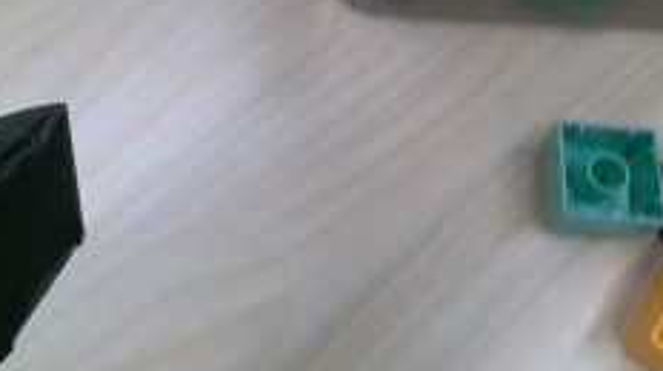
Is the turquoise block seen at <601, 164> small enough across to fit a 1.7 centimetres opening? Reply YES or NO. NO
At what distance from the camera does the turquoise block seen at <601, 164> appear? Depth: 8 inches.
